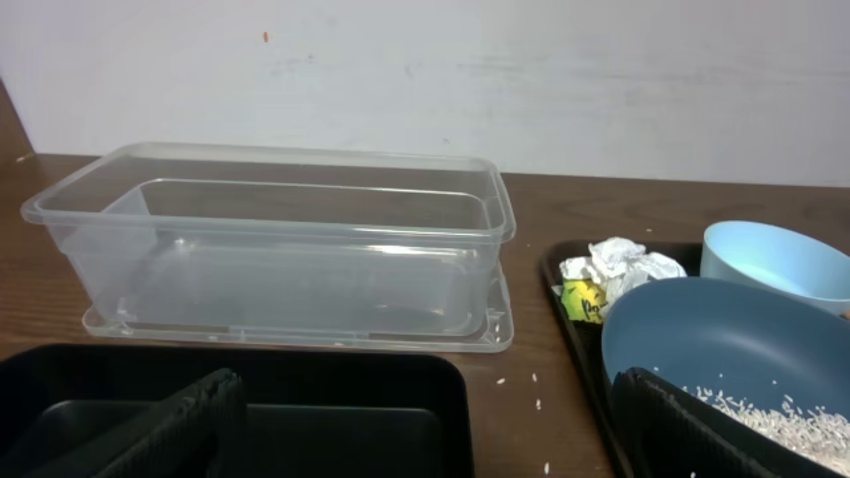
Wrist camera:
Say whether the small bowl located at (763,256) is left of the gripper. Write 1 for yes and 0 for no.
0
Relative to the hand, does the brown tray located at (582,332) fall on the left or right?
right
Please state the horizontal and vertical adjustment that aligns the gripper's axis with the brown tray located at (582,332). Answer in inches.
right: 4.7 inches; down: 5.5 inches
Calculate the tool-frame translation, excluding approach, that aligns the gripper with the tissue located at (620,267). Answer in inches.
right: 6.5 inches; down: 4.4 inches
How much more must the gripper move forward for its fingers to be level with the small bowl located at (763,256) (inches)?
approx. 11.2 inches
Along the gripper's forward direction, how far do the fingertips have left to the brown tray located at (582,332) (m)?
approx. 0.199 meters
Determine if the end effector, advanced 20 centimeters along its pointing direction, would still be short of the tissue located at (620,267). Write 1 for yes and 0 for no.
1
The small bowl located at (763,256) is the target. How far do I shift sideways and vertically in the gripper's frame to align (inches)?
right: 12.4 inches; down: 4.7 inches
